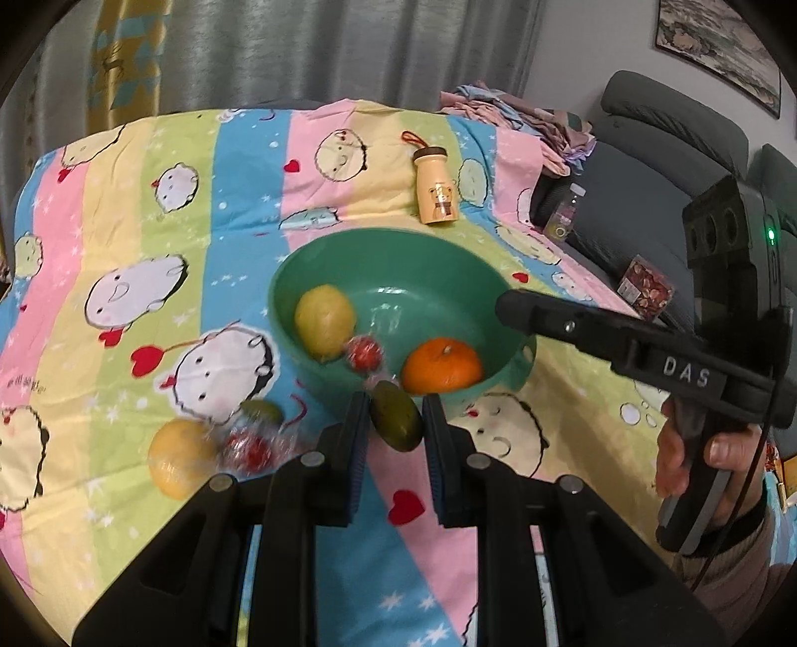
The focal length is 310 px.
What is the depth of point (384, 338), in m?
0.30
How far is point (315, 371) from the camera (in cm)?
17.2
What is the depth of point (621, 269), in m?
0.58
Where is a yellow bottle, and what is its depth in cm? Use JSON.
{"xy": [436, 187], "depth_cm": 48.1}
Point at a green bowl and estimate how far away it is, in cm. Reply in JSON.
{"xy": [413, 288], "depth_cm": 33.8}
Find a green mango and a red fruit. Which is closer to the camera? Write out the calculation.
Green mango: at (397, 421), depth: about 10.8 cm
Red fruit: at (363, 351), depth: about 24.6 cm
Depths: 10.8 < 24.6
Closer to the camera: green mango
